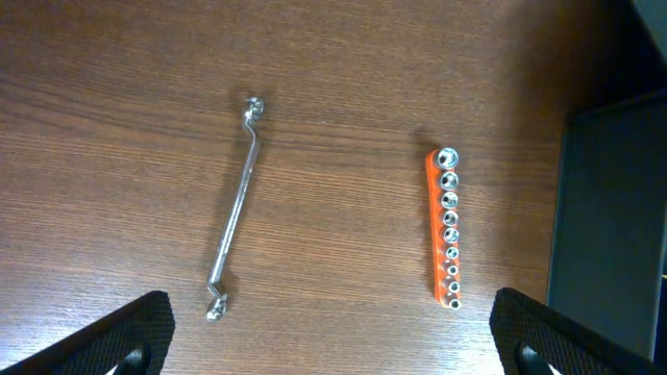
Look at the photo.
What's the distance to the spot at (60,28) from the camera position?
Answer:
Roughly 243mm.
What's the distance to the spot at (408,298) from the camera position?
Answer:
Roughly 265mm.
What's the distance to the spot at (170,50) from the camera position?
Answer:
Roughly 249mm.
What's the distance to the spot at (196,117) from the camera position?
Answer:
Roughly 251mm.
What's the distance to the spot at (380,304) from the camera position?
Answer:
Roughly 263mm.
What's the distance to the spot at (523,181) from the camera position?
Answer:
Roughly 271mm.
